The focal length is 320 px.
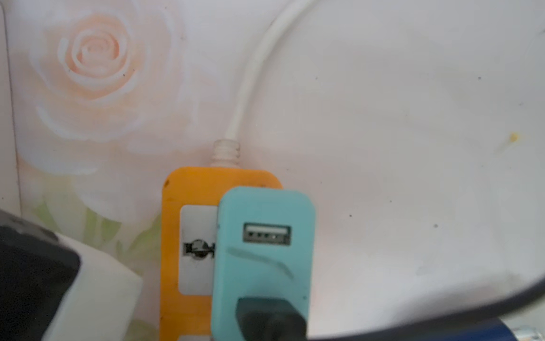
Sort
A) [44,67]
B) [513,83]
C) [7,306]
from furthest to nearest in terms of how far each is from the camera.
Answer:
[513,83] → [44,67] → [7,306]

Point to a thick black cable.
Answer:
(481, 308)

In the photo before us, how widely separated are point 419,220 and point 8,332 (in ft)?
0.58

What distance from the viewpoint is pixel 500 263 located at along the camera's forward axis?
17.8cm

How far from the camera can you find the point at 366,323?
17.1cm

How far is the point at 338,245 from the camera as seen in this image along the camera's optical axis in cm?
17.0

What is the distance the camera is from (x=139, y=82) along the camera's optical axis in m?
0.16

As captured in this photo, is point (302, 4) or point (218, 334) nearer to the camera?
point (218, 334)

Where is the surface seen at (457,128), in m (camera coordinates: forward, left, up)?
(0.177, -0.092, 0.018)

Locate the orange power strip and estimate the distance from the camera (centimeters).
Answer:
[181, 194], 13.0 centimeters

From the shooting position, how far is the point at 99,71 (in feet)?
0.52

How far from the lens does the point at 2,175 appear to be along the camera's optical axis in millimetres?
144

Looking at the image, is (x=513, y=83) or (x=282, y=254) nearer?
(x=282, y=254)

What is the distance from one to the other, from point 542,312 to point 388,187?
0.11 meters

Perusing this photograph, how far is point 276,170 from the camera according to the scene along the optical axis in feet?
0.55

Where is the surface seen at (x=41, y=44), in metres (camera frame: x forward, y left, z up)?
(0.156, 0.115, 0.058)

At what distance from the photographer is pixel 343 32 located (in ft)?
0.56

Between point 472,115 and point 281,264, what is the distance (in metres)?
0.14
